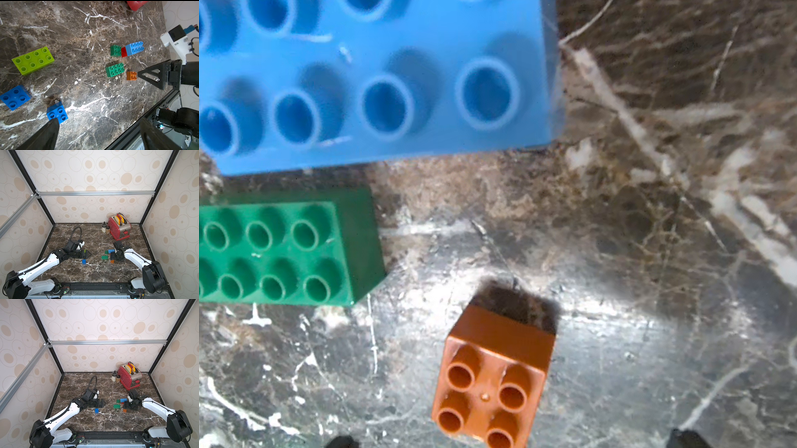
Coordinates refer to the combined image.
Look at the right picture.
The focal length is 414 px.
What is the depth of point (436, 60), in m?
0.06
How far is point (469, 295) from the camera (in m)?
0.14
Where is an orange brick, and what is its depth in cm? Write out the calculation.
Pixel: (493, 386)
Endpoints: (442, 364), (542, 395)
Size in the image = √((542 - 442)² + (395 - 364)²) = 105 px
True size ≈ 3.1 cm
Depth = focal length · true size / size in the image = 414 · 3.1 / 105 = 12.2 cm
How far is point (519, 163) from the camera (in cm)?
12.5
